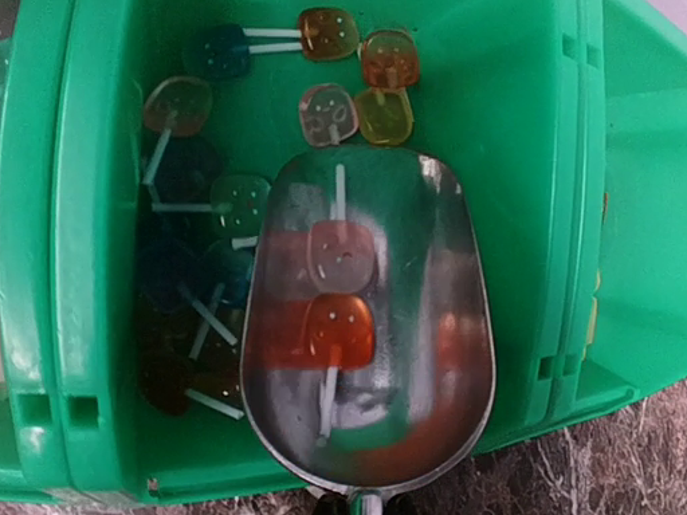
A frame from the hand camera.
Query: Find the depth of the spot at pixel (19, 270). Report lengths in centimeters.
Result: About 6.6 centimeters
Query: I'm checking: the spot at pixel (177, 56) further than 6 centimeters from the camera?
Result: Yes
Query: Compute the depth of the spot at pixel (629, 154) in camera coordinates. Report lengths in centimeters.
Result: About 19.7 centimeters
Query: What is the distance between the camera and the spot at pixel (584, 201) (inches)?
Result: About 4.4 inches
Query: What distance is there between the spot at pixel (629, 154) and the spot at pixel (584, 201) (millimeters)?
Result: About 121 millimeters
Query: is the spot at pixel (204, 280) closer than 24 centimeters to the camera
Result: Yes
